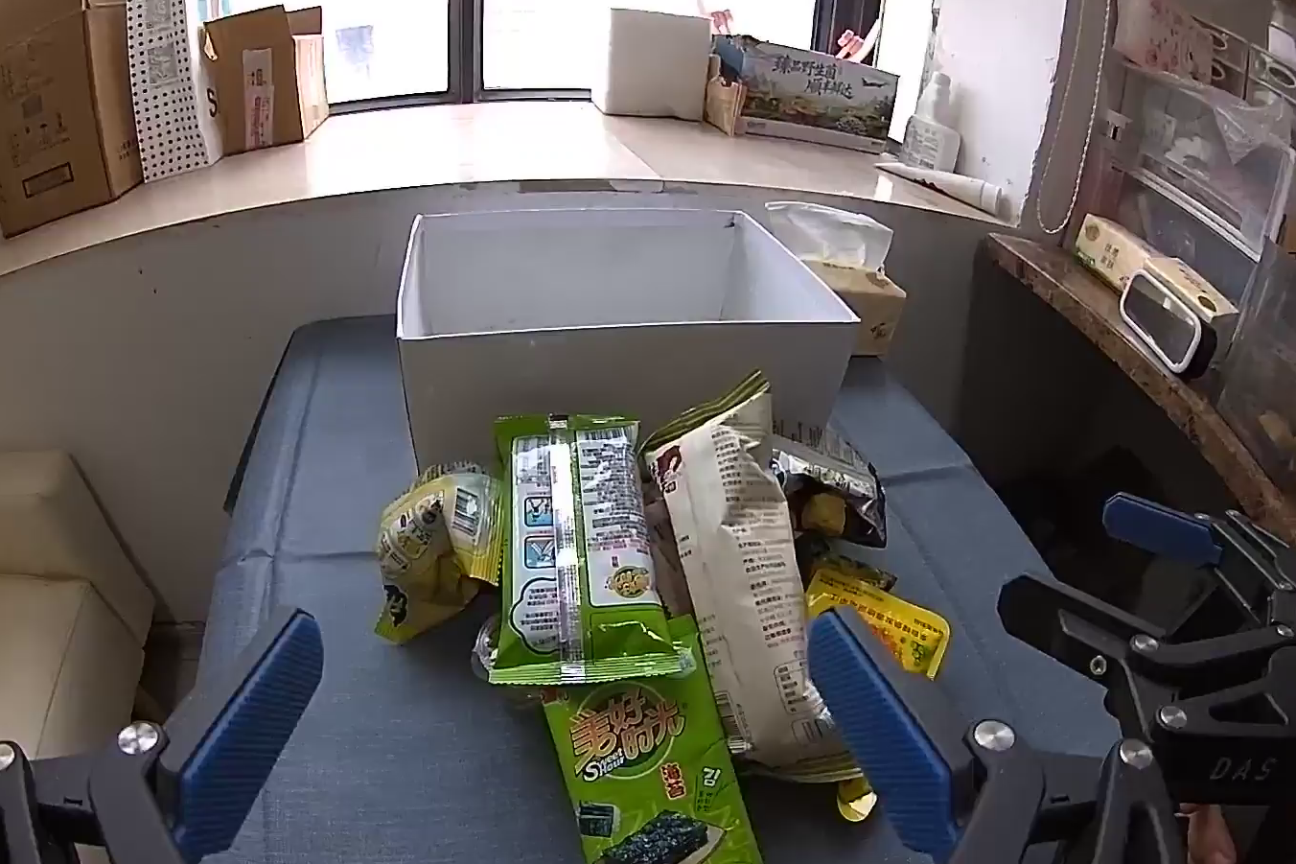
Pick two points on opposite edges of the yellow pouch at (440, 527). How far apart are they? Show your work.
Real size ≈ 8.5 cm
Opposite edges: (437, 624), (442, 468)
Apparent size = √((442 - 437)² + (624 - 468)²) = 156 px
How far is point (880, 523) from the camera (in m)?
0.291
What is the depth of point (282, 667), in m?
0.090
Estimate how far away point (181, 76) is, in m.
0.541
